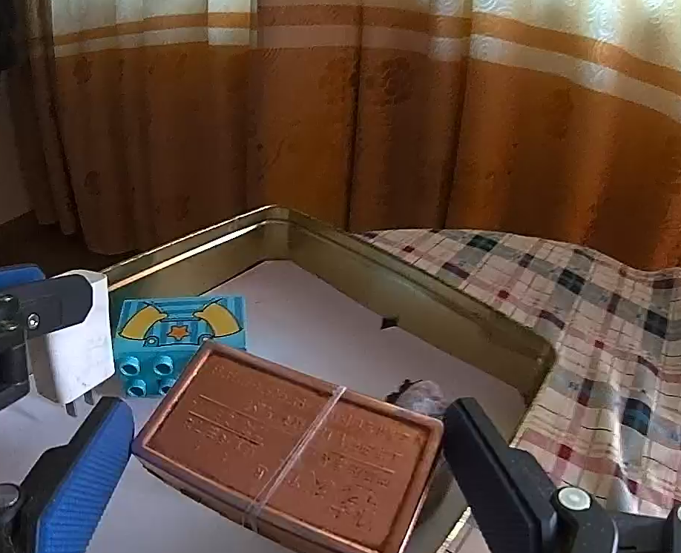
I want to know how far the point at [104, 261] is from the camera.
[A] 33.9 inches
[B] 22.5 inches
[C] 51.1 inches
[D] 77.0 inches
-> [C]
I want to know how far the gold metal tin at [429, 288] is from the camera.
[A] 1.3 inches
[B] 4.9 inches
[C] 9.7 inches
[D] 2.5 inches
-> [C]
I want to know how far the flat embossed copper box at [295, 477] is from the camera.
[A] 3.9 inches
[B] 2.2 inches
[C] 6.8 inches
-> [A]
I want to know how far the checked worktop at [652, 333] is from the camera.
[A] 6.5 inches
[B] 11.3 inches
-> [B]
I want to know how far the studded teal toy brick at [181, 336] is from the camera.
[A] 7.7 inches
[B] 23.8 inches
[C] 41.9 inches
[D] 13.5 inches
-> [A]
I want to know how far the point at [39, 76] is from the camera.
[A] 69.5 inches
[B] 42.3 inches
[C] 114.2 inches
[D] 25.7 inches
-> [B]
